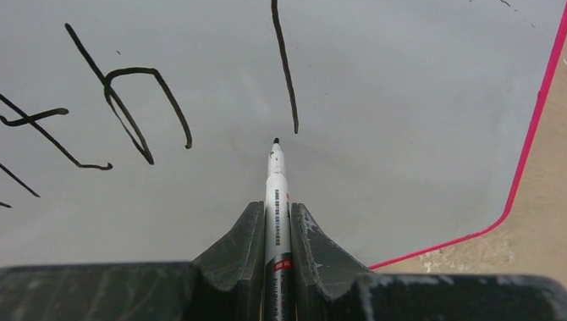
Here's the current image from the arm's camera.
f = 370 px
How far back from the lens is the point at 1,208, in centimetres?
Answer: 19.6 centimetres
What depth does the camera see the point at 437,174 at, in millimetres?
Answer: 240 millimetres
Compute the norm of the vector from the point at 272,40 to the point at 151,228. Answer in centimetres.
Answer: 13.6 centimetres
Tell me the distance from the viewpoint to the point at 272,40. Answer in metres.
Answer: 0.159 metres
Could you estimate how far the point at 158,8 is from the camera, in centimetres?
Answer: 14.2 centimetres
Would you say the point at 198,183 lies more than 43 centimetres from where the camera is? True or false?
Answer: False
